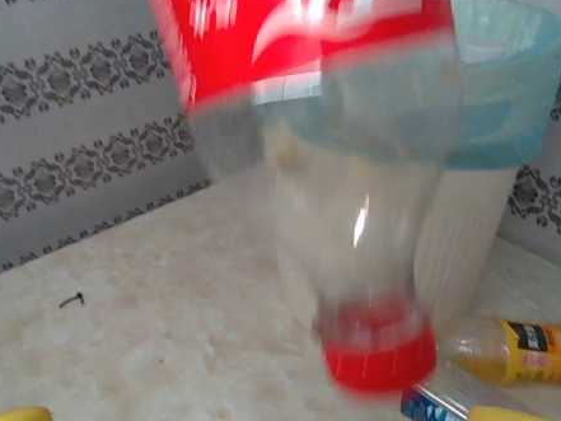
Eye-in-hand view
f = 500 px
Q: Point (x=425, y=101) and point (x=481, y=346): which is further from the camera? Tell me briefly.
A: The more distant is point (x=481, y=346).
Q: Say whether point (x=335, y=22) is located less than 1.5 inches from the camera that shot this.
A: Nope.
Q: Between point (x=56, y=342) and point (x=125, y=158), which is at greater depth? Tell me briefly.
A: It would be point (x=125, y=158).
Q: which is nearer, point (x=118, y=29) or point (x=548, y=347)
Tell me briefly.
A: point (x=548, y=347)
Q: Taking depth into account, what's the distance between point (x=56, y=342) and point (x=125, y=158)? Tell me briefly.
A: Just about 13.1 inches.
